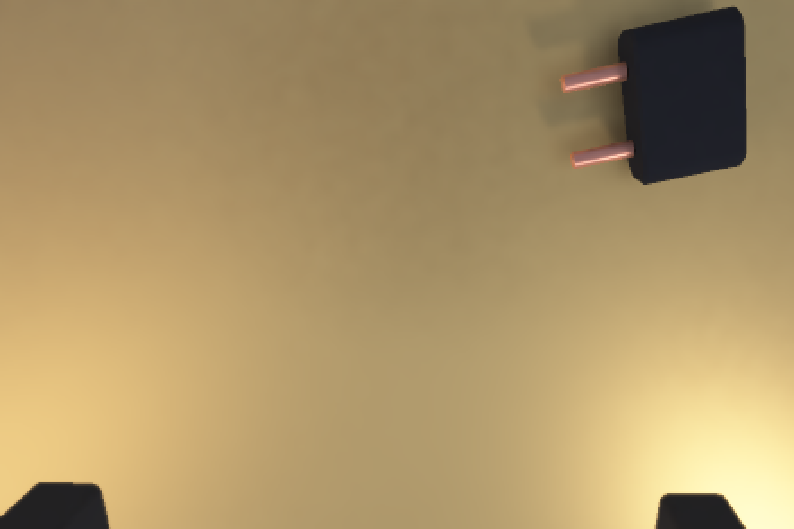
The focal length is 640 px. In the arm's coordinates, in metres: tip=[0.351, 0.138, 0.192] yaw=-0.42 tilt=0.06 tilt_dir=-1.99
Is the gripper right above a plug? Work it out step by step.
Plug: pixel (676, 97)
Spot straight below the gripper: (420, 290)
Error right in the picture ≈ 0.062 m
Error up in the picture ≈ 0.056 m
Picture right, in the arm's axes = (cos(yaw), sin(yaw)) = (cos(-0.42), sin(-0.42)) = (0.913, -0.408)
Picture up, in the arm's axes = (-sin(yaw), cos(yaw)) = (0.408, 0.913)
Move = error right × picture right + error up × picture up = 0.062 × (0.913, -0.408) + 0.056 × (0.408, 0.913) = (0.079, 0.026) m
Target = tip + move = (0.351, 0.138) + (0.079, 0.026) = (0.430, 0.164) m
Distance to move = √(0.079² + 0.026²) = 0.083 m
Lined up (within 0.02 m)? 0.083 ≥ 0.02, so no
